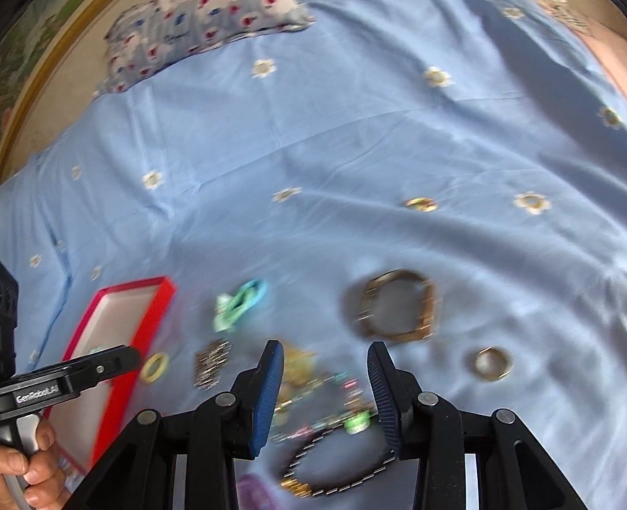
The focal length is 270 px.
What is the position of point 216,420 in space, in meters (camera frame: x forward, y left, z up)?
(0.062, 0.028, -0.046)

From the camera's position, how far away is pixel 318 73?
42.1 centimetres

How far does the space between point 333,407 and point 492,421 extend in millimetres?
116

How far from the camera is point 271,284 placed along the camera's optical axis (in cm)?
27.1

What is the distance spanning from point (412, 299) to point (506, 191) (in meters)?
0.19

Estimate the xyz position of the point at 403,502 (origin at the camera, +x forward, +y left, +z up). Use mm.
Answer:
(87, -44, -122)

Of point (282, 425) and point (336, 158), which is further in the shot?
point (336, 158)

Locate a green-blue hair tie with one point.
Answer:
(240, 304)

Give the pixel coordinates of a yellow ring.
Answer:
(154, 367)

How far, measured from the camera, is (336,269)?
245mm

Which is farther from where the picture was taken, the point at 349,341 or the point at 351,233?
the point at 351,233

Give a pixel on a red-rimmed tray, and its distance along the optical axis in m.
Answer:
(149, 328), 0.283 m

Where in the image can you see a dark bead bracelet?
(339, 473)

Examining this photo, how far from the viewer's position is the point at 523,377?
0.378ft

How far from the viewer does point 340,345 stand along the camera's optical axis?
0.632 ft

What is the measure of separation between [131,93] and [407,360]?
74.3 centimetres

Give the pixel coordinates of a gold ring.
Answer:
[493, 363]

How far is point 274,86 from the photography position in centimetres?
44.6

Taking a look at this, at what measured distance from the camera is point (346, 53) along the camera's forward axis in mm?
398

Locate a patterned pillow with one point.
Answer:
(202, 15)

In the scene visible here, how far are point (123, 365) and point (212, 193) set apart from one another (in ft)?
1.30

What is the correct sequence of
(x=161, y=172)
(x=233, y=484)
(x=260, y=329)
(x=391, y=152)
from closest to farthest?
(x=233, y=484) → (x=260, y=329) → (x=391, y=152) → (x=161, y=172)

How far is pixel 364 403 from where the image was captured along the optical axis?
0.485 ft
